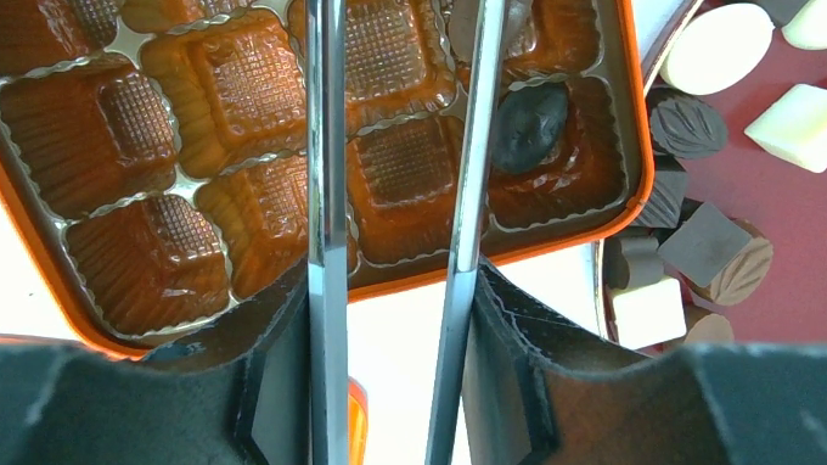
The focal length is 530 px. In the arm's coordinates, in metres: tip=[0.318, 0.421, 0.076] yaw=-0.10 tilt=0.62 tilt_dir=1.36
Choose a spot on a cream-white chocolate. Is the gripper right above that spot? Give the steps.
Cream-white chocolate: at (814, 123)
Spot straight below the gripper: (382, 195)
Error right in the picture ≈ 0.154 m
Error up in the picture ≈ 0.030 m
Picture right, in the arm's axes = (cos(yaw), sin(yaw)) = (cos(-0.10), sin(-0.10)) = (0.995, -0.100)
Picture up, in the arm's axes = (-sin(yaw), cos(yaw)) = (0.100, 0.995)
Move = error right × picture right + error up × picture up = 0.154 × (0.995, -0.100) + 0.030 × (0.100, 0.995) = (0.156, 0.014) m
New position = tip + move = (0.318, 0.421) + (0.156, 0.014) = (0.474, 0.435) m
Length of the move = √(0.156² + 0.014²) = 0.157 m
Lined up (within 0.02 m)? 0.157 ≥ 0.02, so no
